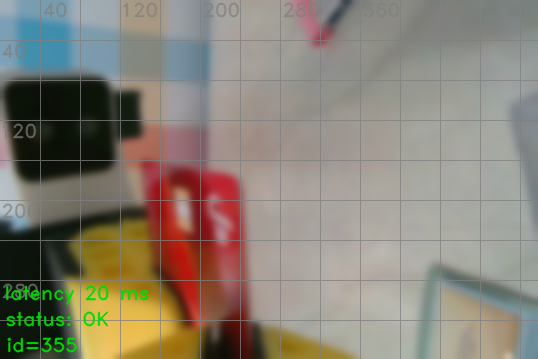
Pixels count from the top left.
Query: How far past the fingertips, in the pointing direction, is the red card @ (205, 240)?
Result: 0.8cm
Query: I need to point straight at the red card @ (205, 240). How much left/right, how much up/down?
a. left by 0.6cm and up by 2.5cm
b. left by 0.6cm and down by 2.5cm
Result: a
